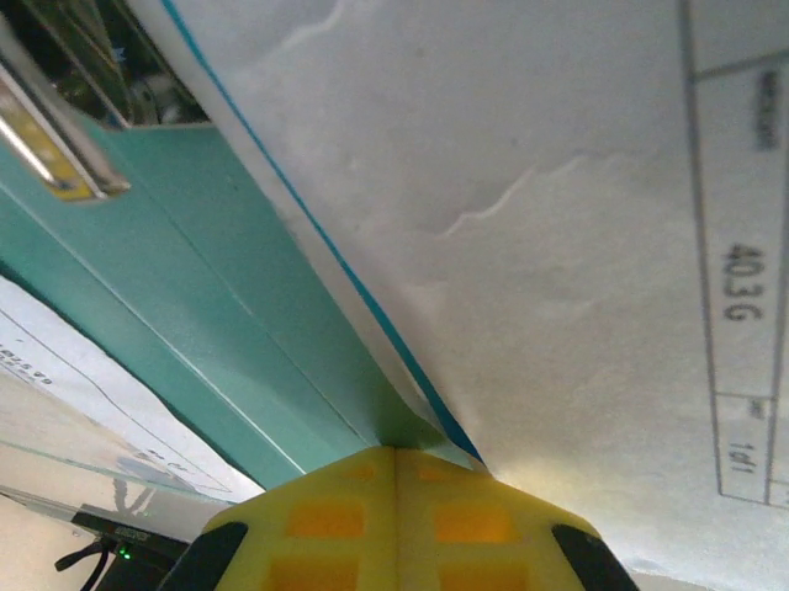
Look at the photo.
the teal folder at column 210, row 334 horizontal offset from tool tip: 3.3 centimeters to the left.
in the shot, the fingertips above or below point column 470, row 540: Above.
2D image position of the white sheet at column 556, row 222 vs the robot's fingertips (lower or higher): Higher.
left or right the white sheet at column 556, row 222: Right.
